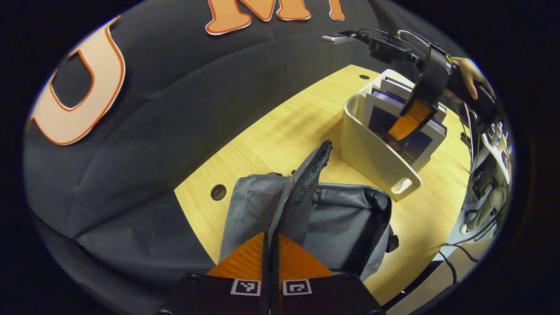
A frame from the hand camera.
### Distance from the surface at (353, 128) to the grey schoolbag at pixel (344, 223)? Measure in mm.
It's about 240 mm.

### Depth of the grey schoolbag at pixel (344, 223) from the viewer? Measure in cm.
Maybe 32.8 cm.

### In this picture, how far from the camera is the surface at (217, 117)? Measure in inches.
Looks like 17.3 in.

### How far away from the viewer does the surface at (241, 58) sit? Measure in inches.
Roughly 13.5 in.

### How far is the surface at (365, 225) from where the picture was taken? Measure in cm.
31.2 cm.

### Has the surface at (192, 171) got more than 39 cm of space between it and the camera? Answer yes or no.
yes

